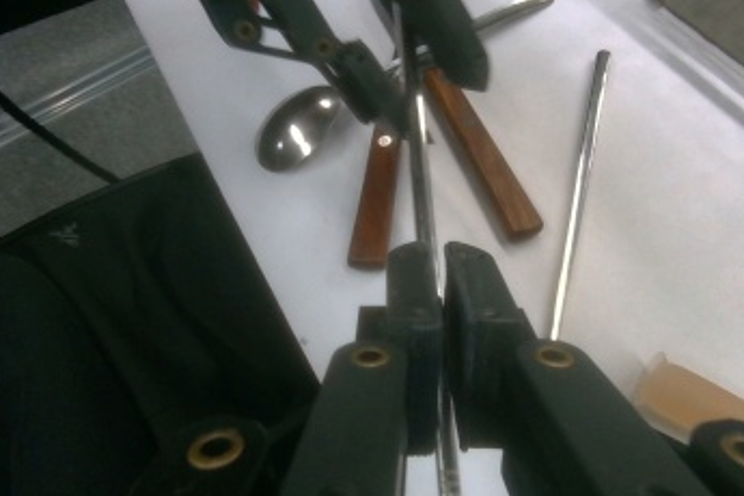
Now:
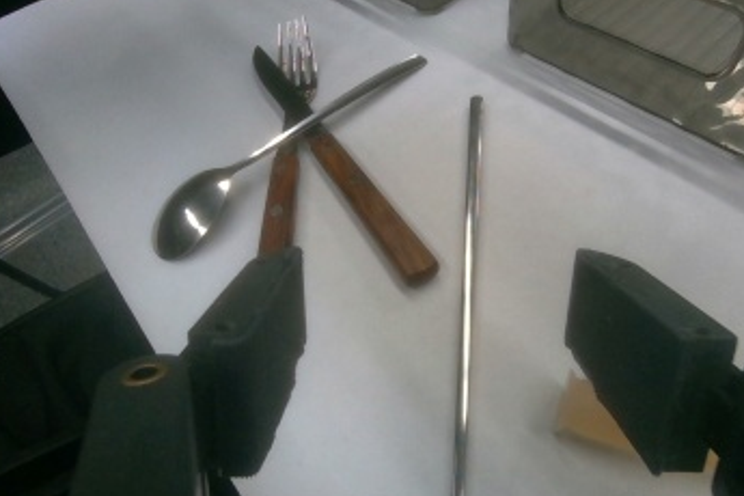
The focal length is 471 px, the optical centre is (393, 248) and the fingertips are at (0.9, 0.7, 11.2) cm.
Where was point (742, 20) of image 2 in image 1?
out of view
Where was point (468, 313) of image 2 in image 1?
[564, 277]
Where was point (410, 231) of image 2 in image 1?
[519, 187]
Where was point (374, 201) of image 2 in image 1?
[486, 150]
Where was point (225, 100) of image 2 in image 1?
[334, 8]
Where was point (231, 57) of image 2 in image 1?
out of view
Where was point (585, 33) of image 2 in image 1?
out of view
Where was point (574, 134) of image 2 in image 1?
[701, 111]
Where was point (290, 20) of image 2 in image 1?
out of view
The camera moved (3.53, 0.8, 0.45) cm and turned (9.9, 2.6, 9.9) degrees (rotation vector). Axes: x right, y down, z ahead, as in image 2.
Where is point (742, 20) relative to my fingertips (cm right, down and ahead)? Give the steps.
Match in image 1: out of view, so can't triangulate
Depth by eye ≈ 17.1 cm
Right of the camera ≈ 12.8 cm
Down from the camera ≈ -8.4 cm
From the fingertips = (right, down, depth) - fingertips = (12.8, -8.4, 17.1) - (0.9, 0.7, 11.2) = (11.9, -9.1, 5.9) cm
Between the fingers? no
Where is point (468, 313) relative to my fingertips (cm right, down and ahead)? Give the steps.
Match in image 1: (564, 277)
Lens distortion: small
With the camera's turn undone = (564, 277) rotated by (-9.9, -2.6, -9.9) degrees = (553, 330)
Disparity in x = 553 - 468 = 85 px
Pixels from centre = 553 - 393 = 160 px
Depth = (focal length * move right - pixels from centre * move ahead) / disparity = (471 * 3.53 - 160 * 0.45) / 85 = (1662.63 - 72) / 85 = 1590.63 / 85 = 18.7 cm
Right of the camera = (x - centre x) * depth / focal length = (468 - 393) * 18.7 / 471 = 3.0 cm
Down from the camera = (y - centre y) * depth / focal length = (313 - 248) * 18.7 / 471 = 2.6 cm
From the fingertips = (right, down, depth) - fingertips = (3.0, 2.6, 18.7) - (0.9, 0.7, 11.2) = (2.1, 1.9, 7.5) cm
Between the fingers? no
